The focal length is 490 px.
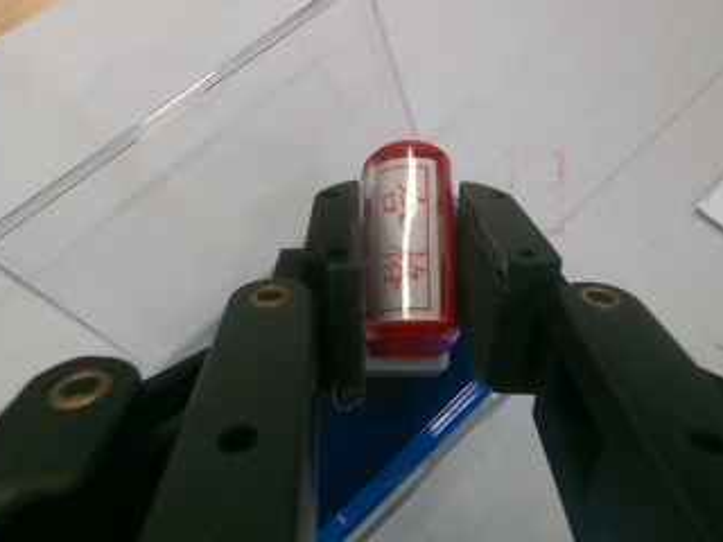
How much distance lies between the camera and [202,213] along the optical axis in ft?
0.756

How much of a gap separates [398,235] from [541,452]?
122 millimetres

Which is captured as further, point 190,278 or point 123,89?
point 123,89

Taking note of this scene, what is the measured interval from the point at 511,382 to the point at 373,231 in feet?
0.140

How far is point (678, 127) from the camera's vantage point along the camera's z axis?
225 millimetres

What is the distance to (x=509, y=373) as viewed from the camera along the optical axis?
8.9 cm

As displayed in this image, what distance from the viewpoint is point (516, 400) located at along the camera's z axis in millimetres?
188

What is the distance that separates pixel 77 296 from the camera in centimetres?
22.1

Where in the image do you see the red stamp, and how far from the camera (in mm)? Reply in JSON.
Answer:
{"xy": [410, 242], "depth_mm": 105}

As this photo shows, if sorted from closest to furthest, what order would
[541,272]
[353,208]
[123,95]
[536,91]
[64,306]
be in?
1. [541,272]
2. [353,208]
3. [64,306]
4. [536,91]
5. [123,95]

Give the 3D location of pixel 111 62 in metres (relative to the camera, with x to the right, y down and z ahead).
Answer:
(-0.135, -0.113, 0.268)

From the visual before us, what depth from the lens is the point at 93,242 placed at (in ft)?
0.754

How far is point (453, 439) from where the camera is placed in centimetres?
18.6

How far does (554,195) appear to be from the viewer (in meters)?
0.218

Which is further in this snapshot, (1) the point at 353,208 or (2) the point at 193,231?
(2) the point at 193,231

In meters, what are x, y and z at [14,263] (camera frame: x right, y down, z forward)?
(-0.159, -0.004, 0.229)

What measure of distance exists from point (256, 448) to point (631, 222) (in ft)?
0.680

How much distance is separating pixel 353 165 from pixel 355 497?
143mm
